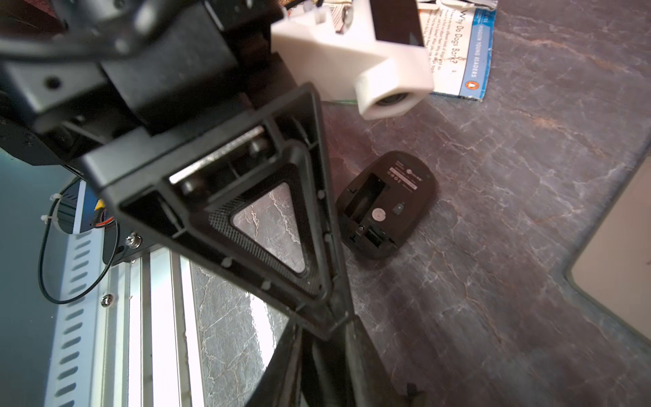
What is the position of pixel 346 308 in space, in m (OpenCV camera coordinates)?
(0.009, 0.039, 0.086)

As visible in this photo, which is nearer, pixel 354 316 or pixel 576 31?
pixel 354 316

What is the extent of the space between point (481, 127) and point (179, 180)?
0.262 metres

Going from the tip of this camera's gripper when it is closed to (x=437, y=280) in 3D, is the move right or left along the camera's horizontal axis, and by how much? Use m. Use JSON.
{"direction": "right", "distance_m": 0.089}

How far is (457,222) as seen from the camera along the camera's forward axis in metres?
0.191

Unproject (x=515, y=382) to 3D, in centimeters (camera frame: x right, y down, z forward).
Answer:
(12.4, 10.9, 14.5)

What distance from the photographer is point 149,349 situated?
18.7 centimetres

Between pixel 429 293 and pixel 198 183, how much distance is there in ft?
0.573

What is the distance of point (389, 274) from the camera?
183 millimetres

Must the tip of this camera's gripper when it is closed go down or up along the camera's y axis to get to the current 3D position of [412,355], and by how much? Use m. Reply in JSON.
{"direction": "down", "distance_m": 0.051}

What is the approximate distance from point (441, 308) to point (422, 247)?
43 mm

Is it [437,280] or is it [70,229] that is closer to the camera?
[437,280]

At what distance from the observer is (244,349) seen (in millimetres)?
176

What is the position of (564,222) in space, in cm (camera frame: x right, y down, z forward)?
(19.1, 1.7, 17.9)

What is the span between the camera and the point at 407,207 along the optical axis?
0.175 m

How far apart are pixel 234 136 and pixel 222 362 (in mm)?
182

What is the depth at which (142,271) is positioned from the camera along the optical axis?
21.6 centimetres

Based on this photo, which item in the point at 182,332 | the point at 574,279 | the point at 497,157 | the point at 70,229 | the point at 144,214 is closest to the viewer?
the point at 144,214

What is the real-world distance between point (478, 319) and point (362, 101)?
165mm

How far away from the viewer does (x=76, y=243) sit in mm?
238

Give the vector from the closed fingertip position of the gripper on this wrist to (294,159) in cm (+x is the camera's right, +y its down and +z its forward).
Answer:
(-0.9, -6.2, -2.2)

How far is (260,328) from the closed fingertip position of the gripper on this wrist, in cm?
10.8

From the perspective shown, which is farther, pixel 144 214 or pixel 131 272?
pixel 131 272

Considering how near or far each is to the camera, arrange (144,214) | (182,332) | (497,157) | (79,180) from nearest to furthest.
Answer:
(144,214) → (182,332) → (497,157) → (79,180)

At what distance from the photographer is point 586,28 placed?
0.255 meters

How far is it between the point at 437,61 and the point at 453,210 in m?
0.163

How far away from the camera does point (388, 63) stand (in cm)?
8.9
